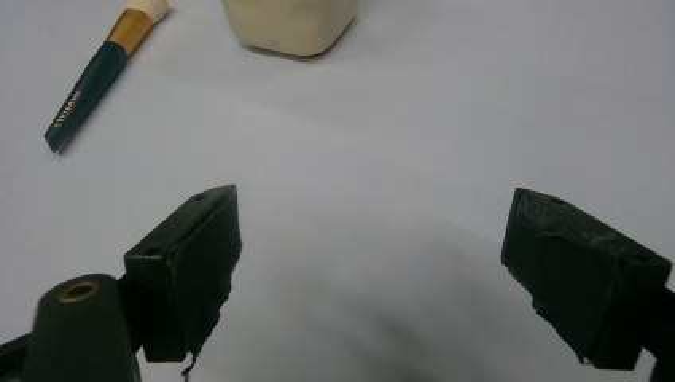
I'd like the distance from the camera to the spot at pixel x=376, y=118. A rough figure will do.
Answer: 21 cm
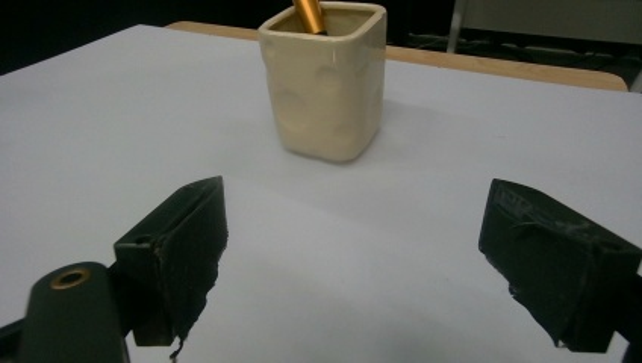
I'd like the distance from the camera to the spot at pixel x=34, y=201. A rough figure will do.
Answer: 28 cm
